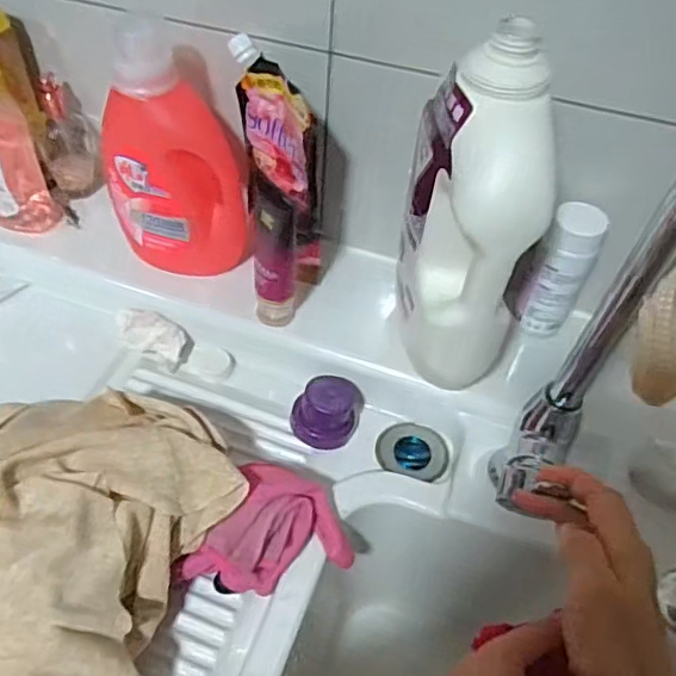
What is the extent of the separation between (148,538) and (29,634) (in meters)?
0.100

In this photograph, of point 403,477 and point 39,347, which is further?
point 39,347

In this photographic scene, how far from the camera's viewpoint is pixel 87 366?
0.761 meters

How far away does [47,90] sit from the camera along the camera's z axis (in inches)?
25.72

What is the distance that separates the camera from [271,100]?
592mm

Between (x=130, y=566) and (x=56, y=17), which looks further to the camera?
(x=56, y=17)

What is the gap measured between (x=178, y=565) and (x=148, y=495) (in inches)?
2.42

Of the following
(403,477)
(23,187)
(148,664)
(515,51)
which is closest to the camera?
(515,51)

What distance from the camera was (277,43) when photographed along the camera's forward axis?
58.7cm

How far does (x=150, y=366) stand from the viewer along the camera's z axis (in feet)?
2.167

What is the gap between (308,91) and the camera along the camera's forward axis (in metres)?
0.604

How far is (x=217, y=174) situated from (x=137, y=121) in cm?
8.3

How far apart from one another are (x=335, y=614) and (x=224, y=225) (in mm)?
389

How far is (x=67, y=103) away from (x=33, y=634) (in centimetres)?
53.4

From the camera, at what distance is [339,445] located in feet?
2.009

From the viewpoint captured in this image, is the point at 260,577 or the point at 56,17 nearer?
the point at 260,577

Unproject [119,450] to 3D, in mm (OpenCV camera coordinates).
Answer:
(-164, 84, 490)

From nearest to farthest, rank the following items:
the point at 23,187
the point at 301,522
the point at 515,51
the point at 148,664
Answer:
the point at 515,51 < the point at 148,664 < the point at 301,522 < the point at 23,187

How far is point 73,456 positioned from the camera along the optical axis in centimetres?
48.8

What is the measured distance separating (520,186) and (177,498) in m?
0.322

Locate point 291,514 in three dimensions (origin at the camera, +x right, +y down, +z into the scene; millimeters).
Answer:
(-37, 137, 516)

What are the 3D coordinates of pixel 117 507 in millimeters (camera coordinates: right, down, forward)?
(-156, 120, 462)

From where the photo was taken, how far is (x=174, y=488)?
1.600 feet
